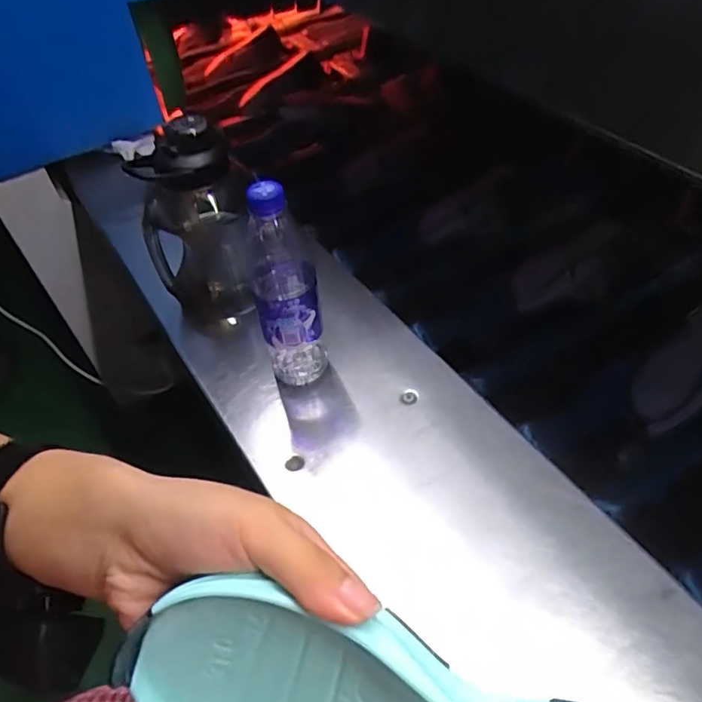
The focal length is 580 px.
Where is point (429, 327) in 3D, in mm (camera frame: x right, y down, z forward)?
(99, -30, 727)

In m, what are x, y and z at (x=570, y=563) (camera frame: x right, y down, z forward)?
(0.181, 0.176, 0.475)

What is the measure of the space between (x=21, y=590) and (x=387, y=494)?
1.128ft

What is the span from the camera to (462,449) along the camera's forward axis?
552mm

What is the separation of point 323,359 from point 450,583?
0.853 feet

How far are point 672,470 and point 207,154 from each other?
55.3cm

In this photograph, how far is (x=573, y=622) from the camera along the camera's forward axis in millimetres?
449

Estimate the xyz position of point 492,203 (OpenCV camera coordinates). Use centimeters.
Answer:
(19.6, -20.4, 79.6)

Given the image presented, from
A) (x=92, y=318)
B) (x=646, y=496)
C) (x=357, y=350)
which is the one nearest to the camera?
(x=646, y=496)

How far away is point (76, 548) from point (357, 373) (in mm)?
427

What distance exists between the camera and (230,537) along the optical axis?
0.206 m

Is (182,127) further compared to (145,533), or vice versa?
(182,127)

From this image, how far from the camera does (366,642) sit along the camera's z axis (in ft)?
0.657

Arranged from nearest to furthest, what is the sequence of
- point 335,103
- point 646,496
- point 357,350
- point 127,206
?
point 646,496
point 357,350
point 127,206
point 335,103

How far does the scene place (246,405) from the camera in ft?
2.046

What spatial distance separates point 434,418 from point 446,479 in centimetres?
6.7

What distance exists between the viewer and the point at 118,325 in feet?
4.111

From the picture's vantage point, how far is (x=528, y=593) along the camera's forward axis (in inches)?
18.40

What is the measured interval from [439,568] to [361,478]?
11.0 cm

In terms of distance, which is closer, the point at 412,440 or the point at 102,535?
the point at 102,535

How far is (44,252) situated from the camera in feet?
3.779

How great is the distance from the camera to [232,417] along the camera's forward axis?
0.620 meters
